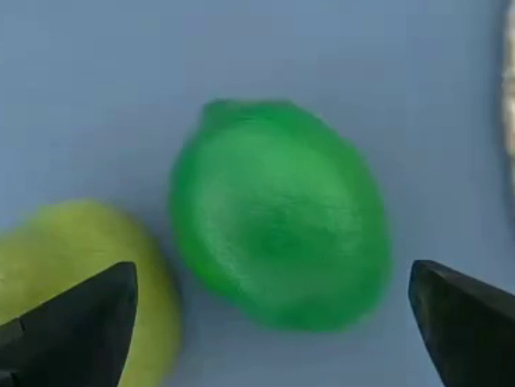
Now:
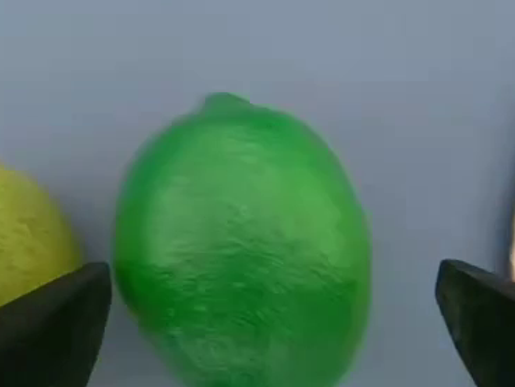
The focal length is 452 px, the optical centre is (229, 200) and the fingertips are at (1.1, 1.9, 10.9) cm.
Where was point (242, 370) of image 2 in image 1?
[295, 301]
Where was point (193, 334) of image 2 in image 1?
[256, 290]
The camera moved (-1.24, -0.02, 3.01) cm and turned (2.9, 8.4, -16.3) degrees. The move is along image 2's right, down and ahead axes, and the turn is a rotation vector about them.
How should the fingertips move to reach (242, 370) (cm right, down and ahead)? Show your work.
Same point in image 1: (295, 301)
Lens distortion: small
Without the rotation = (295, 301) rotated by (-2.9, -8.4, 16.3) degrees = (195, 330)
Parallax in x = 195 − 242 = -47 px
Pixels from centre = 195 − 229 = -34 px
Depth = (focal length × move right − pixels from centre × move ahead) / parallax = (452 × (-1.24) − (-34) × 3.01) / (-47) = (-560.48 − (-102.34)) / (-47) = -458.14 / (-47) = 9.7 cm
Right of the camera = (x − centre x) × depth / focal length = (242 − 229) × 9.7 / 452 = 0.3 cm
Down from the camera = (y − centre y) × depth / focal length = (370 − 200) × 9.7 / 452 = 3.6 cm
Offset = (right, down, depth) − fingertips = (0.3, 3.6, 9.7) − (1.1, 1.9, 10.9) = (-0.8, 1.7, -1.2) cm
Between the fingers? maybe
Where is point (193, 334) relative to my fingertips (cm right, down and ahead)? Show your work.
Same point in image 1: (256, 290)
Lens distortion: small
Without the rotation = (256, 290) rotated by (-2.9, -8.4, 16.3) degrees = (160, 309)
Parallax in x = 160 − 193 = -33 px
Pixels from centre = 160 − 229 = -69 px
Depth = (focal length × move right − pixels from centre × move ahead) / parallax = (452 × (-1.24) − (-69) × 3.01) / (-33) = (-560.48 − (-207.69)) / (-33) = -352.79 / (-33) = 10.7 cm
Right of the camera = (x − centre x) × depth / focal length = (193 − 229) × 10.7 / 452 = -0.9 cm
Down from the camera = (y − centre y) × depth / focal length = (334 − 200) × 10.7 / 452 = 3.2 cm
Offset = (right, down, depth) − fingertips = (-0.9, 3.2, 10.7) − (1.1, 1.9, 10.9) = (-2.0, 1.3, -0.2) cm
Between the fingers? maybe
